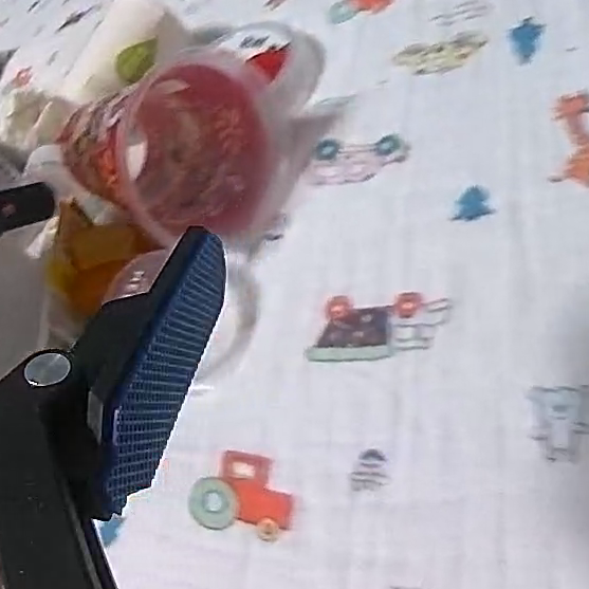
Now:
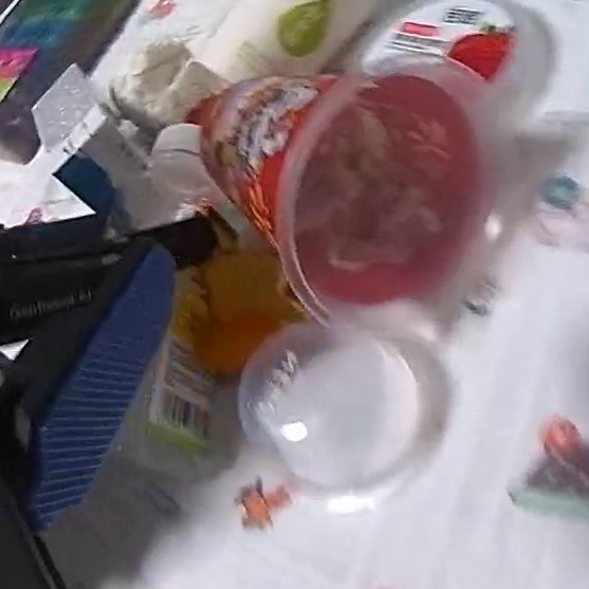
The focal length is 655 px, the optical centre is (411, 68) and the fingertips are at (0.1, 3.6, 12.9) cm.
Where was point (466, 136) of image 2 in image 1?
[256, 121]
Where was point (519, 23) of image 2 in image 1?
[296, 42]
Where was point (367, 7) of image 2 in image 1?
[183, 47]
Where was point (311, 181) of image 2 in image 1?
[149, 173]
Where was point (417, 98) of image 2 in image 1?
[219, 92]
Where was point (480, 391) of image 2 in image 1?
[278, 291]
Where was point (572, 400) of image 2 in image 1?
[344, 282]
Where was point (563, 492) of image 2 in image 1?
[344, 347]
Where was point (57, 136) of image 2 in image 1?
out of view
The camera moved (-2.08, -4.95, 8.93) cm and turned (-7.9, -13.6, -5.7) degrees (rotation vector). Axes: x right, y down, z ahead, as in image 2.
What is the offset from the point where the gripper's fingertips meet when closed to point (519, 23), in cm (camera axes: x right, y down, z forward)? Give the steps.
In image 1: (296, 42)
Lens distortion: small
Corrected for the turn = (296, 42) rotated by (7.9, 13.6, 5.7) degrees = (460, -53)
Shift in y = -53 - 23 = -76 px
Pixels from centre = -53 - 68 = -121 px
Depth = (focal length * move down - pixels from centre * move ahead) / shift = (655 * (-4.95) - (-121) * 8.93) / (-76) = (-3242.25 - (-1080.53)) / (-76) = -2161.72 / (-76) = 28.4 cm
Right of the camera = (x - centre x) * depth / focal length = (519 - 411) * 28.4 / 655 = 4.7 cm
Down from the camera = (y - centre y) * depth / focal length = (23 - 68) * 28.4 / 655 = -2.0 cm
From the fingertips = (right, down, depth) - fingertips = (4.7, -2.0, 28.4) - (0.1, 3.6, 12.9) = (4.6, -5.6, 15.5) cm
Between the fingers? no
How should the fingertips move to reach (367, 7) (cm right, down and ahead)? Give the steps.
In image 1: (183, 47)
Lens distortion: small
Corrected for the turn = (183, 47) rotated by (7.9, 13.6, 5.7) degrees = (352, -56)
Shift in y = -56 - 7 = -63 px
Pixels from centre = -56 - 68 = -124 px
Depth = (focal length * move down - pixels from centre * move ahead) / shift = (655 * (-4.95) - (-124) * 8.93) / (-63) = (-3242.25 - (-1107.32)) / (-63) = -2134.93 / (-63) = 33.9 cm
Right of the camera = (x - centre x) * depth / focal length = (367 - 411) * 33.9 / 655 = -2.3 cm
Down from the camera = (y - centre y) * depth / focal length = (7 - 68) * 33.9 / 655 = -3.2 cm
From the fingertips = (right, down, depth) - fingertips = (-2.3, -3.2, 33.9) - (0.1, 3.6, 12.9) = (-2.4, -6.8, 21.0) cm
Between the fingers? no
